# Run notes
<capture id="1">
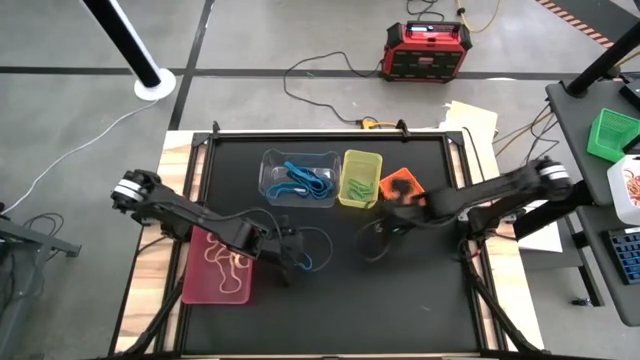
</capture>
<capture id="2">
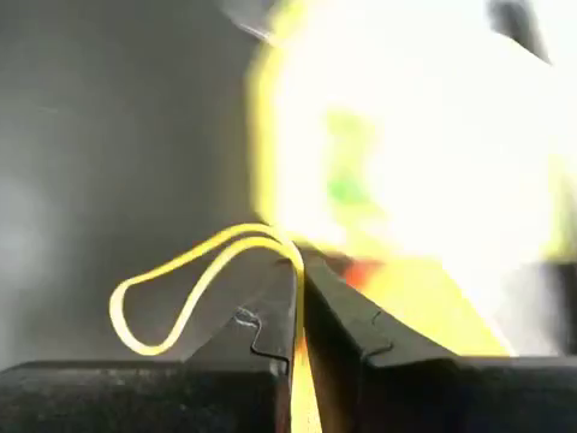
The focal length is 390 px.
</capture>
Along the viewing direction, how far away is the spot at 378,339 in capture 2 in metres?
0.065
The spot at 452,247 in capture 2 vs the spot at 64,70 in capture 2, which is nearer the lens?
spot at 64,70 in capture 2
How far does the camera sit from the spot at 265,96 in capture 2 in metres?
0.248
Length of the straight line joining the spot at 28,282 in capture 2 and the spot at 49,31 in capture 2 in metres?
0.131
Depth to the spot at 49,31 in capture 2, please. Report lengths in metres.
0.199
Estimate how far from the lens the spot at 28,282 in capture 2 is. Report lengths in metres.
0.185
